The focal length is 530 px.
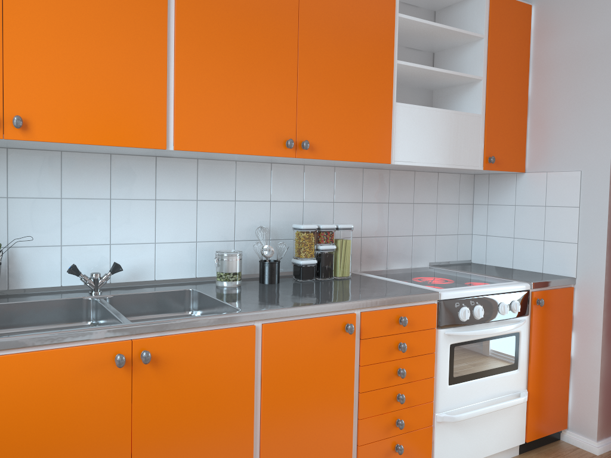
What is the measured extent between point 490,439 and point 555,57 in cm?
198

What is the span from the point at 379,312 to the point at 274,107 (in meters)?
0.91

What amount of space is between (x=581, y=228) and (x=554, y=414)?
0.95 meters

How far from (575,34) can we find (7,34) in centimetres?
261

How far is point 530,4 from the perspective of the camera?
115 inches

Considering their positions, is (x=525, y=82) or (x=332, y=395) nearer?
(x=332, y=395)

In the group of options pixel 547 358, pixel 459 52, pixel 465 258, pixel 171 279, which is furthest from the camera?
pixel 465 258

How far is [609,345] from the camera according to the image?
2.66m

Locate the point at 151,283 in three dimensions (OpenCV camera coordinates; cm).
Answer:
(-59, 26, 226)

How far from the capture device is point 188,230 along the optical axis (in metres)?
2.34

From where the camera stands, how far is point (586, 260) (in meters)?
2.68

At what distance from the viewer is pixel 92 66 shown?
1.76 meters

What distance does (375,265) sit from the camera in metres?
2.91

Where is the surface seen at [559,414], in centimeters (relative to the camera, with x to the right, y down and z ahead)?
(139, 98, 271)

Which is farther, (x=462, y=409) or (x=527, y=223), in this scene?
(x=527, y=223)

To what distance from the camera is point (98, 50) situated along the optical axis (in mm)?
1772

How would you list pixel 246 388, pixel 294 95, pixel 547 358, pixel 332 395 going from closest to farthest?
pixel 246 388
pixel 332 395
pixel 294 95
pixel 547 358

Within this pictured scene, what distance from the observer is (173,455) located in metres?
1.66

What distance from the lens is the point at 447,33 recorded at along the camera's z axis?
2.68 m

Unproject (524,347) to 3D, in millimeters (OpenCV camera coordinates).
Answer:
(1129, 600, 2538)

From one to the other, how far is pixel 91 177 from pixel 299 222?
3.31ft

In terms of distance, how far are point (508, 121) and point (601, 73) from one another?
47 cm

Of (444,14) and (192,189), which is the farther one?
(444,14)
